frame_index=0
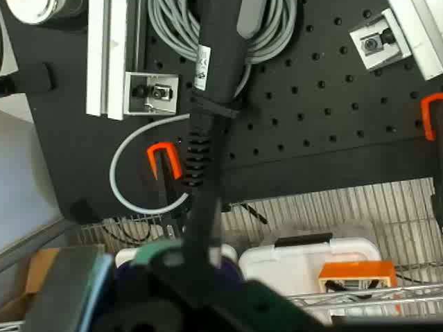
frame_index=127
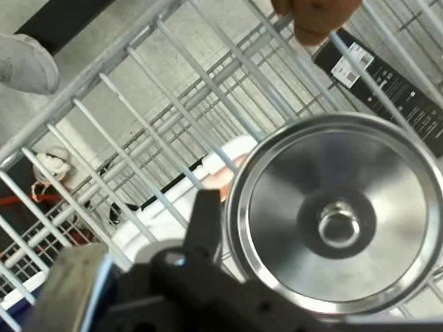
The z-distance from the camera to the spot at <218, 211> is 136 mm.
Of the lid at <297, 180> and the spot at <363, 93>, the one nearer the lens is the lid at <297, 180>.
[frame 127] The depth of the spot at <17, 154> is 285 mm.
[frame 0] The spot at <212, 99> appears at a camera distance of 447 mm.
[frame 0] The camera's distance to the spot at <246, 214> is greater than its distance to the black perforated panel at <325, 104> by 862 mm.
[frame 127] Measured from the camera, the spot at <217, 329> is 96 mm away.
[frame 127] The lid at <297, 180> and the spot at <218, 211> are 115 mm apart.
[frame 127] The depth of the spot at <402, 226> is 238 mm.
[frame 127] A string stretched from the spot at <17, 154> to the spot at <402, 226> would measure 204 mm.
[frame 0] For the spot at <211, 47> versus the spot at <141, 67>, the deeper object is the spot at <141, 67>.
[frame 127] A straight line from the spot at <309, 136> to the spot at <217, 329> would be 150 mm long.
